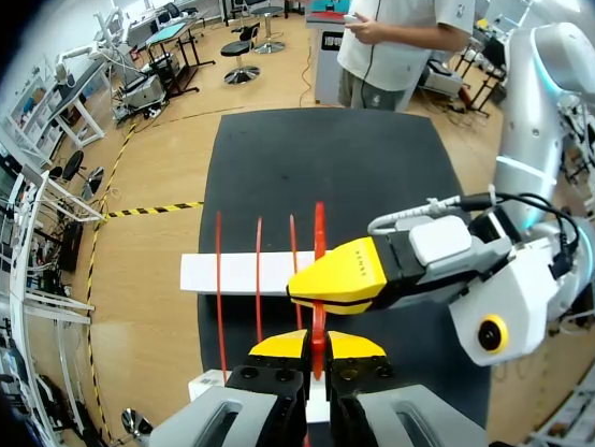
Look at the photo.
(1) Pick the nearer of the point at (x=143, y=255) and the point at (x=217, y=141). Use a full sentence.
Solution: Of the two, the point at (x=143, y=255) and the point at (x=217, y=141), the one nearest the camera is the point at (x=217, y=141).
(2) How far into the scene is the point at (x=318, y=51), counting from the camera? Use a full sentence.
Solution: The point at (x=318, y=51) sits 1.2 m from the camera.
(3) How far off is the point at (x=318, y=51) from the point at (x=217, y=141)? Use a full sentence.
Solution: As the crow flies, the point at (x=217, y=141) to the point at (x=318, y=51) is 1.2 m.
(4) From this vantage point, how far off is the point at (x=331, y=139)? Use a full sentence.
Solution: The distance from the camera to the point at (x=331, y=139) is 0.6 m.
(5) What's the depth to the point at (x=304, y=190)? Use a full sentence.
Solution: Measured from the camera, the point at (x=304, y=190) is 0.5 m away.
